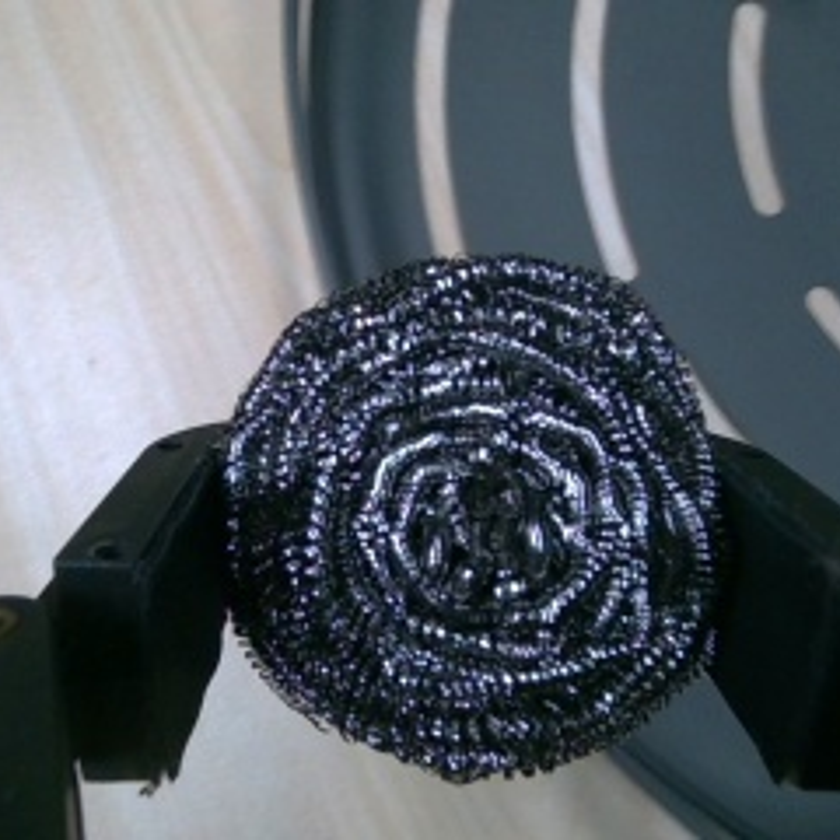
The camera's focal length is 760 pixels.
The round steel wool scrubber is at a depth of 6.5 centimeters.
The width of the round steel wool scrubber is 4.5 centimeters.
